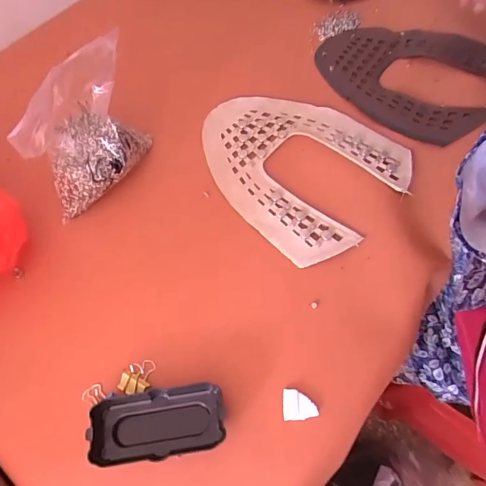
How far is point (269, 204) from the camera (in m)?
0.458
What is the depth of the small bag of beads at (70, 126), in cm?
41.7
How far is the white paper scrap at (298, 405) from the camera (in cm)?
33.9
